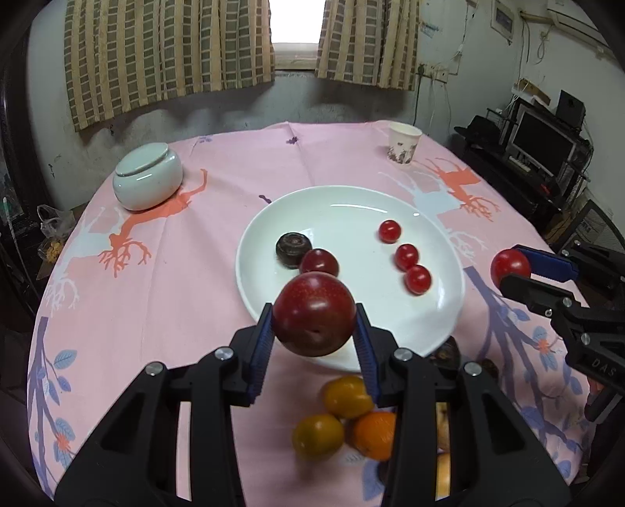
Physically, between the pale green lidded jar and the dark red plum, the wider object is the pale green lidded jar.
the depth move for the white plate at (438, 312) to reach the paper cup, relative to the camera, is farther
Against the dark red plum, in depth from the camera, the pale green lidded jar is farther.
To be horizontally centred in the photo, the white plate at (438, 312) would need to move left.
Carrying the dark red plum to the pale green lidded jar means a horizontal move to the left in the frame.
